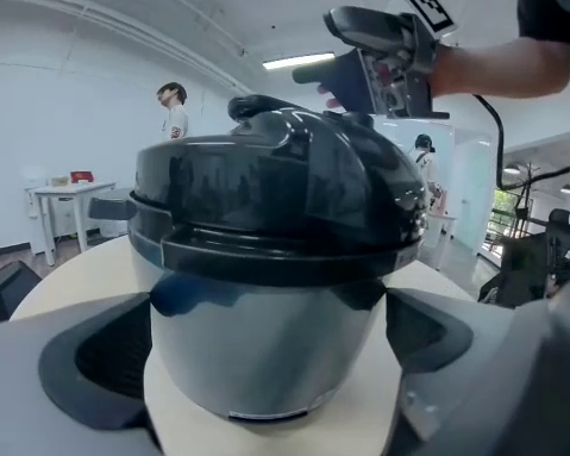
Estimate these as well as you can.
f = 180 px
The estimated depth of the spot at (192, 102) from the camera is 103.8in.
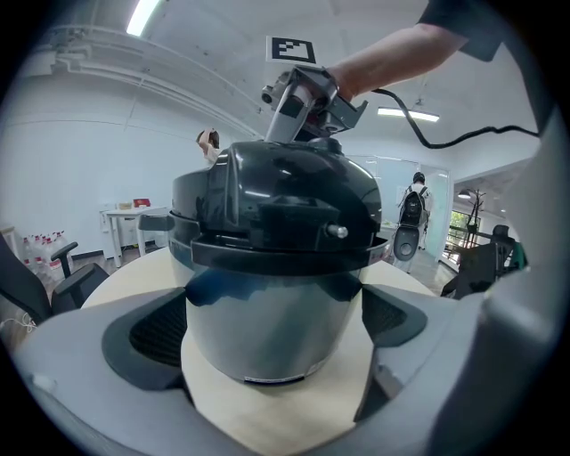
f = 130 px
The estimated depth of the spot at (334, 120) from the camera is 5.9in.
